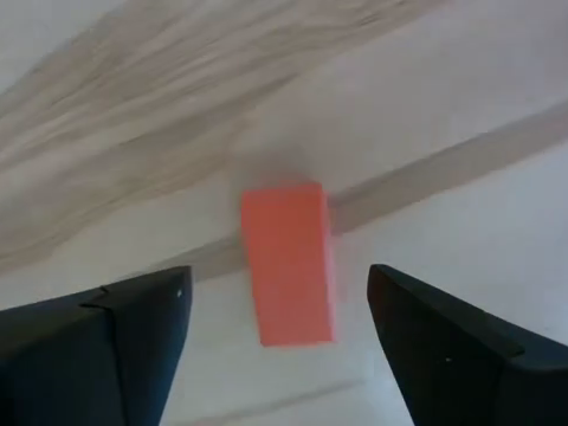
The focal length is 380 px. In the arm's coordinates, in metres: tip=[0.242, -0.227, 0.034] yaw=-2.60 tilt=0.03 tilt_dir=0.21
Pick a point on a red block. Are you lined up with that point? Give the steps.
Red block: pixel (288, 263)
Going straight down, the gripper lands at: (276, 243)
Error right in the picture ≈ 0.004 m
Error up in the picture ≈ -0.008 m
Picture right, in the arm's axes = (cos(yaw), sin(yaw)) = (cos(-2.60), sin(-2.60)) = (-0.857, -0.516)
Picture up, in the arm's axes = (-sin(yaw), cos(yaw)) = (0.516, -0.857)
Move = error right × picture right + error up × picture up = 0.004 × (-0.857, -0.516) + (-0.008) × (0.516, -0.857) = (-0.008, 0.005) m
New position = tip + move = (0.242, -0.227) + (-0.008, 0.005) = (0.234, -0.222) m
Length of the move = √((-0.008)² + 0.005²) = 0.009 m
Lined up (within 0.02 m)? 0.009 < 0.02, so yes
